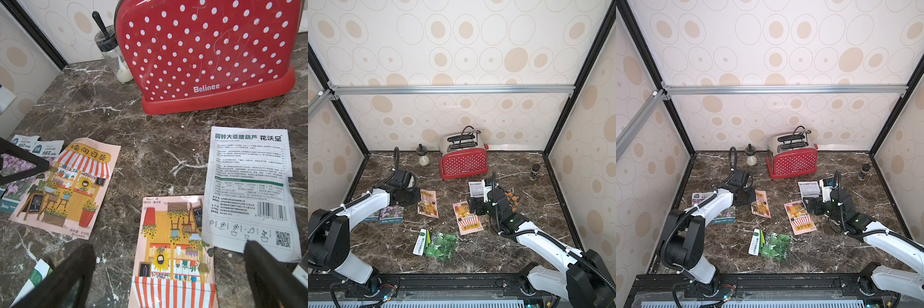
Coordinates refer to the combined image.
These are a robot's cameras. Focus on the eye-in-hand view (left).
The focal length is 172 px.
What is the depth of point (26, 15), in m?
0.57
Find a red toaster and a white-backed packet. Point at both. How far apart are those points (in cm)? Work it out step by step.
Red toaster: at (206, 53), depth ≈ 24.3 cm
White-backed packet: at (249, 186), depth ≈ 23.8 cm
Difference across the image ≈ 18.4 cm
Depth difference = 24.3 − 23.8 = 0.5 cm
Straight-line distance = √(difference across the image² + depth difference²) = √(18.4² + 0.5²) = 18.4 cm
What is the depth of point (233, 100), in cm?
29.8
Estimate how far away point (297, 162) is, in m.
0.24
